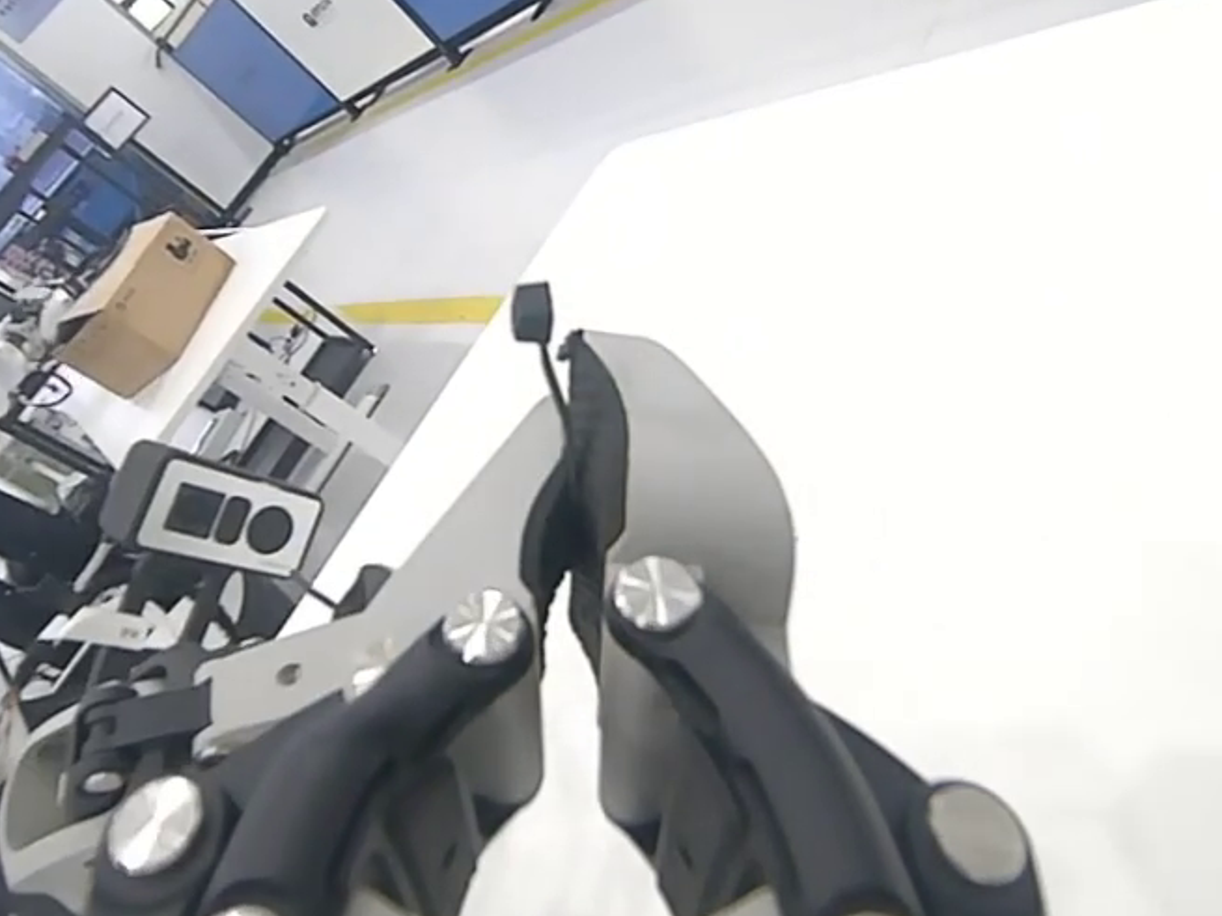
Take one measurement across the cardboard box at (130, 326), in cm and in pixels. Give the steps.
Actual size ≈ 36.7 cm
Edge pixels: (91, 379), (201, 232)
Size in the image = √((201 - 91)² + (379 - 232)²) = 184 px
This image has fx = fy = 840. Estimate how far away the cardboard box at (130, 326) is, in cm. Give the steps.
Distance = focal length · actual size / size in the image = 840 · 36.7 / 184 = 167.5 cm
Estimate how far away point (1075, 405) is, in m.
0.311
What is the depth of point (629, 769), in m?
0.092
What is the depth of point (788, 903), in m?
0.063
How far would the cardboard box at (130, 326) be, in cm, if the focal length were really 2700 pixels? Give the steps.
Distance = focal length · actual size / size in the image = 2700 · 36.7 / 184 = 538.5 cm
